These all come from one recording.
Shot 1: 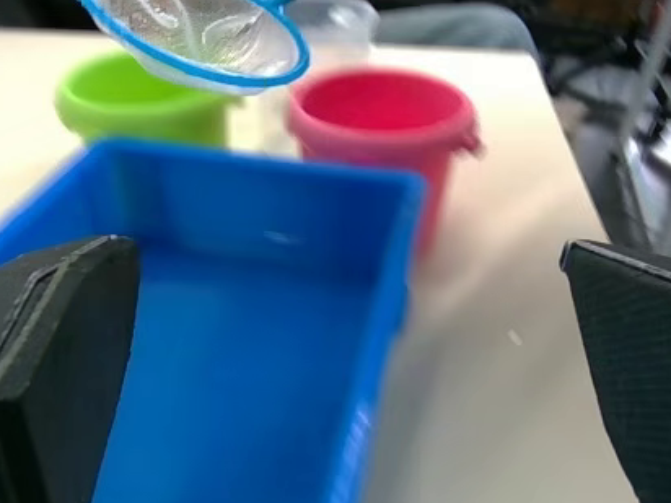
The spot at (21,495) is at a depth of fifty-eight millimetres.
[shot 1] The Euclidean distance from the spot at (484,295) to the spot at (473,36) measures seven hundred thirty-four millimetres.
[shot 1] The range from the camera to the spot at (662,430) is seventy-three millimetres.
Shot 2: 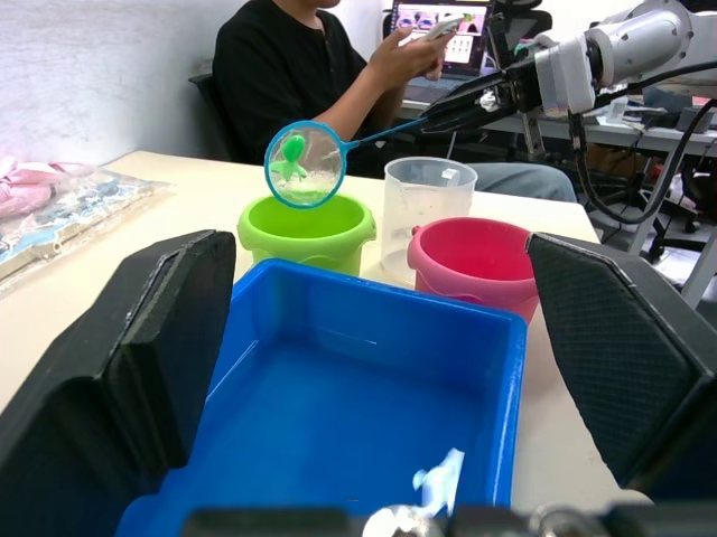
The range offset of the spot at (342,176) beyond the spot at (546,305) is two hundred eighty millimetres.
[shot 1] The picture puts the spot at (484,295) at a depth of three hundred seventy-four millimetres.
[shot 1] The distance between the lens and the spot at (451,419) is two hundred ninety millimetres.
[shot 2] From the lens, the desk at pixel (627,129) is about one thousand forty-six millimetres away.
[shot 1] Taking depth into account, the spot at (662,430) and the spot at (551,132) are five hundred twenty-one millimetres apart.
